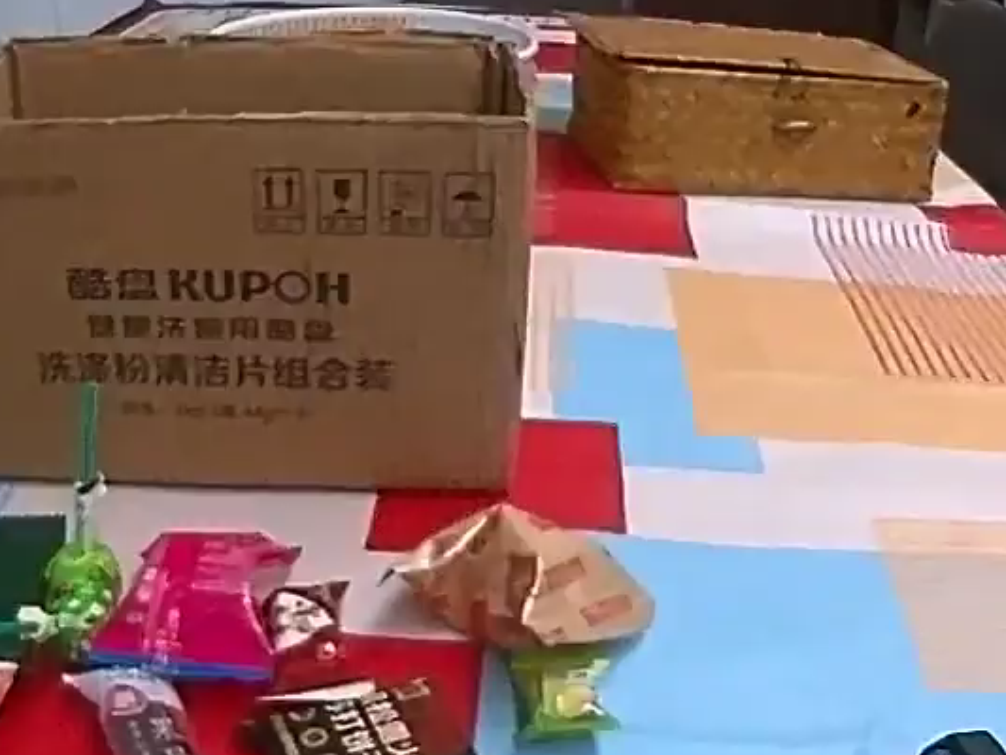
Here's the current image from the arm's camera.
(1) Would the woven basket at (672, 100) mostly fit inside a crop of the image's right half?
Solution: yes
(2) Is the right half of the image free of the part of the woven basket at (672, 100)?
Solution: no
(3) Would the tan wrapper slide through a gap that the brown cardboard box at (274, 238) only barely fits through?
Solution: yes
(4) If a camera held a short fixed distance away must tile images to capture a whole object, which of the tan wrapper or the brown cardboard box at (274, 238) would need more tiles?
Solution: the brown cardboard box
